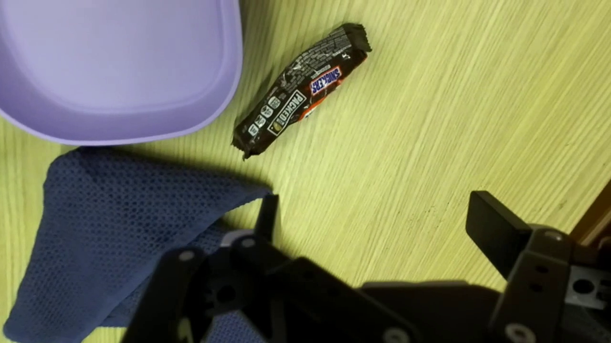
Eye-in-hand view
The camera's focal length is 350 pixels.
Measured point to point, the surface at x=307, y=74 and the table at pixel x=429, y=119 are 109 millimetres apart.
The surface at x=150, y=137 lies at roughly 257 millimetres from the camera.
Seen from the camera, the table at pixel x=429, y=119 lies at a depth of 283 millimetres.
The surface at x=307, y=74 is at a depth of 244 millimetres.
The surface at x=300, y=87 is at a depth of 247 millimetres.
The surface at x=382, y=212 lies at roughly 321 millimetres from the camera.
